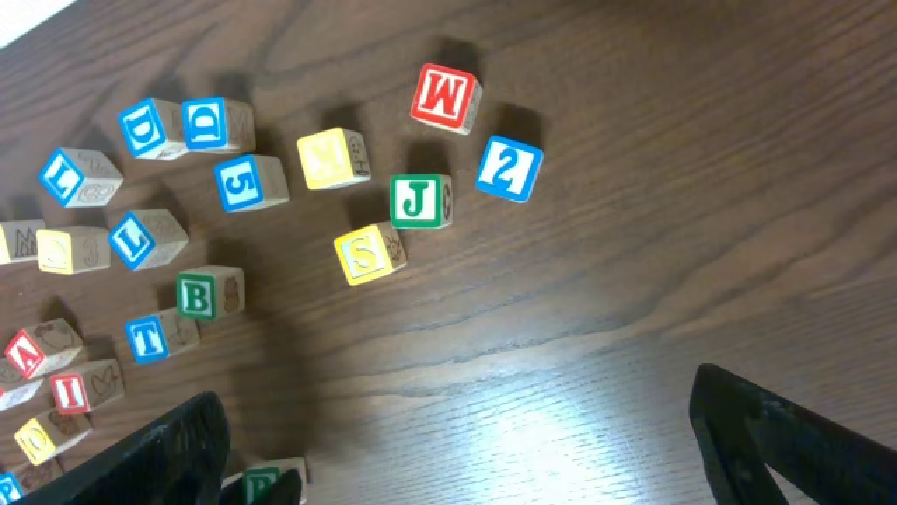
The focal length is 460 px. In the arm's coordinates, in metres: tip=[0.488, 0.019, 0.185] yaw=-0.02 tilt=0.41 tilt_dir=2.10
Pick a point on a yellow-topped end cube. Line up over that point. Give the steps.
Yellow-topped end cube: pixel (35, 442)
Going straight down, the gripper lands at: (514, 284)
Offset right in the picture ≈ -0.361 m
Offset up in the picture ≈ -0.133 m
Picture right, in the arm's axes = (cos(yaw), sin(yaw)) = (cos(-0.02), sin(-0.02)) = (1.000, -0.020)
Picture up, in the arm's axes = (-sin(yaw), cos(yaw)) = (0.020, 1.000)
Move = offset right · picture right + offset up · picture up = -0.361 · (1.000, -0.020) + (-0.133) · (0.020, 1.000) = (-0.364, -0.126) m
Goal = tip + move = (0.488, 0.019) + (-0.364, -0.126) = (0.124, -0.107) m
Distance to move = √((-0.364)² + (-0.126)²) = 0.385 m
Already lined up (within 0.02 m)? 0.385 ≥ 0.02, so no
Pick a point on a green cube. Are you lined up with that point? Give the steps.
Green cube: pixel (422, 209)
Going straight down, the gripper lands at: (514, 284)
Offset right in the picture ≈ -0.050 m
Offset up in the picture ≈ 0.045 m
Picture right, in the arm's axes = (cos(yaw), sin(yaw)) = (cos(-0.02), sin(-0.02)) = (1.000, -0.020)
Picture up, in the arm's axes = (-sin(yaw), cos(yaw)) = (0.020, 1.000)
Move = offset right · picture right + offset up · picture up = -0.050 · (1.000, -0.020) + 0.045 · (0.020, 1.000) = (-0.049, 0.046) m
Goal = tip + move = (0.488, 0.019) + (-0.049, 0.046) = (0.439, 0.065) m
Distance to move = √((-0.049)² + 0.046²) = 0.067 m
Lined up (within 0.02 m)? 0.067 ≥ 0.02, so no
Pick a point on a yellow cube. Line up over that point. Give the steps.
Yellow cube: pixel (369, 247)
Going straight down, the gripper lands at: (514, 284)
Offset right in the picture ≈ -0.082 m
Offset up in the picture ≈ 0.023 m
Picture right, in the arm's axes = (cos(yaw), sin(yaw)) = (cos(-0.02), sin(-0.02)) = (1.000, -0.020)
Picture up, in the arm's axes = (-sin(yaw), cos(yaw)) = (0.020, 1.000)
Move = offset right · picture right + offset up · picture up = -0.082 · (1.000, -0.020) + 0.023 · (0.020, 1.000) = (-0.082, 0.025) m
Goal = tip + move = (0.488, 0.019) + (-0.082, 0.025) = (0.406, 0.044) m
Distance to move = √((-0.082)² + 0.025²) = 0.086 m
Already lined up (within 0.02 m)? 0.086 ≥ 0.02, so no
